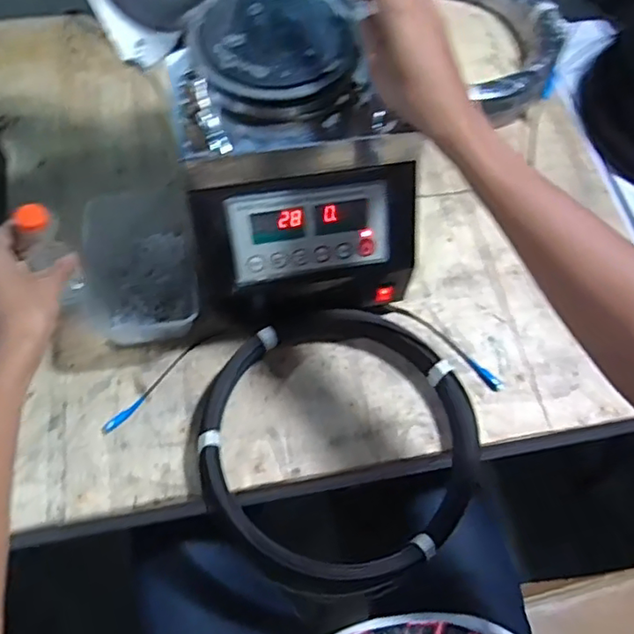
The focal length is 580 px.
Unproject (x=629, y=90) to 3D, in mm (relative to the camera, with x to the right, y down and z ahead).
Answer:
(434, -315, 806)

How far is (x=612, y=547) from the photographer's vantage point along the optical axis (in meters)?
1.119

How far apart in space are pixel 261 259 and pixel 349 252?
88 mm

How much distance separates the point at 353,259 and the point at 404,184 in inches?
3.50

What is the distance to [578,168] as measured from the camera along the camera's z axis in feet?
2.601

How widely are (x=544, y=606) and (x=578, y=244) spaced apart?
1.624 ft

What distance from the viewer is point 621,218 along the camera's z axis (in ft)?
2.565

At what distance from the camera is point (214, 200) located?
528 millimetres

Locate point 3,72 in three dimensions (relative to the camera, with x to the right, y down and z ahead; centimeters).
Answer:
(-46.5, -36.2, 86.1)

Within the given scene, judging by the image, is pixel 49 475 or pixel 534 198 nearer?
pixel 534 198

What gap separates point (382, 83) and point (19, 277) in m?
0.361

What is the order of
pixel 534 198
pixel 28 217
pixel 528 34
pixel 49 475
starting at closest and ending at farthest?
pixel 534 198, pixel 28 217, pixel 49 475, pixel 528 34

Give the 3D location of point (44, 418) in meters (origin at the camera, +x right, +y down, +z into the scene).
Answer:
(-0.290, 0.108, 0.618)

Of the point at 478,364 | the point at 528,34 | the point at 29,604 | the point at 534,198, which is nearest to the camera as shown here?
the point at 534,198

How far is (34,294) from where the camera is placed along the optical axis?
52.6 cm

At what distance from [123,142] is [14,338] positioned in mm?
414

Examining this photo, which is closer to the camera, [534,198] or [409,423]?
[534,198]

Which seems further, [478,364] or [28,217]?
[478,364]

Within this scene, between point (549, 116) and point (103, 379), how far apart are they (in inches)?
27.25

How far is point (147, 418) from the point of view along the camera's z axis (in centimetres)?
62.1

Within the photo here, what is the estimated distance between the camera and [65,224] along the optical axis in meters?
0.722

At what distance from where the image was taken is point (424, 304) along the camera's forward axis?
0.696 meters

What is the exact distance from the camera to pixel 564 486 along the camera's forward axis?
3.856 feet
